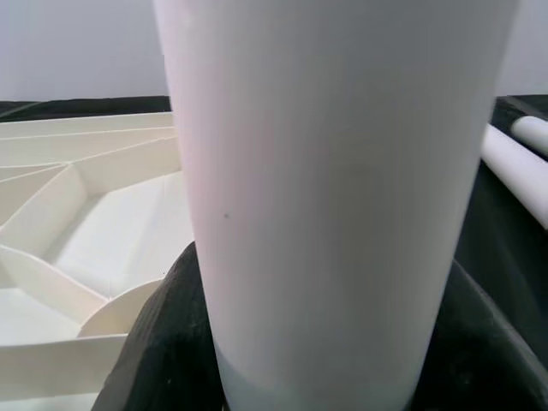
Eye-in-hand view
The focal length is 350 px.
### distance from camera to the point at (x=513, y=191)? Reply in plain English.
Roughly 31.7 centimetres.

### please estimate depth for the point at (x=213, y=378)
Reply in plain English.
It's roughly 6.1 centimetres from the lens.

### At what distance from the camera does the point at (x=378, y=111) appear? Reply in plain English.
Around 4.7 centimetres.

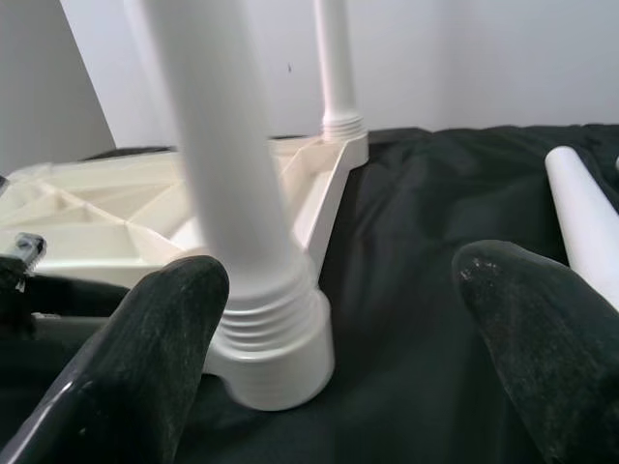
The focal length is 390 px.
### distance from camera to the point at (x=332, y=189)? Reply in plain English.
Roughly 36.5 centimetres.

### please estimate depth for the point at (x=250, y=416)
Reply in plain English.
It's roughly 18.2 centimetres from the lens.

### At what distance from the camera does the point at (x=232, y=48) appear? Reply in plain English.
Around 14.2 centimetres.

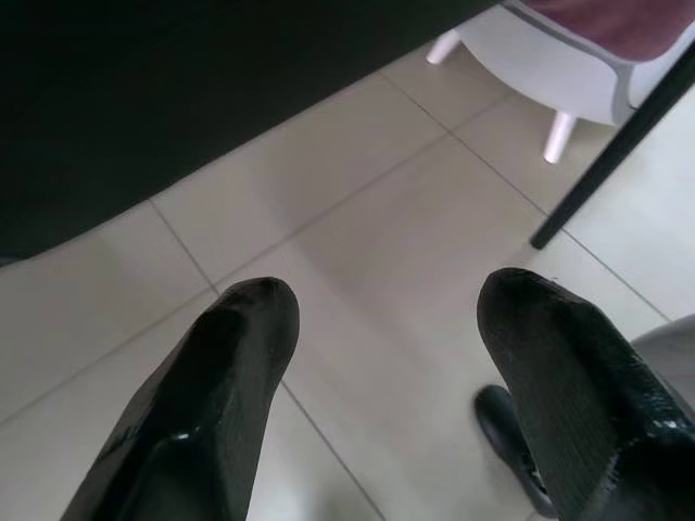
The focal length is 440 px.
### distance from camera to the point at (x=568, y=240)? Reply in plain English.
Roughly 84.4 centimetres.

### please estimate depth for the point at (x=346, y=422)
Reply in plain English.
It's roughly 65.8 centimetres from the lens.

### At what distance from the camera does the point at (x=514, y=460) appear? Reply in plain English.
Around 62.3 centimetres.

